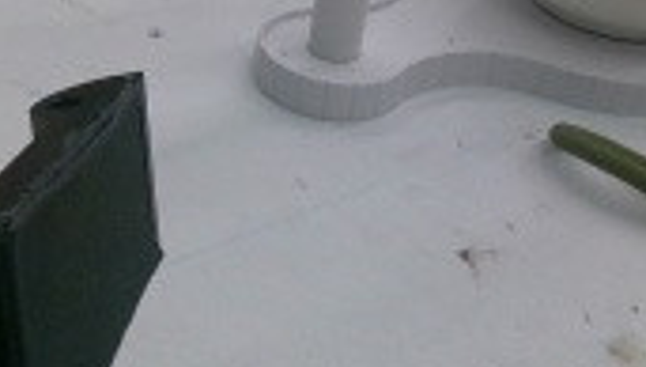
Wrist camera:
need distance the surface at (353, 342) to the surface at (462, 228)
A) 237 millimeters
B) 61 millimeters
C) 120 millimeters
B) 61 millimeters

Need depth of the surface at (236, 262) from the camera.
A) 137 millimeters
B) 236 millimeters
B) 236 millimeters

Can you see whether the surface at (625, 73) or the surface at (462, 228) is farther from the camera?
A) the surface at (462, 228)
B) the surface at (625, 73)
B) the surface at (625, 73)

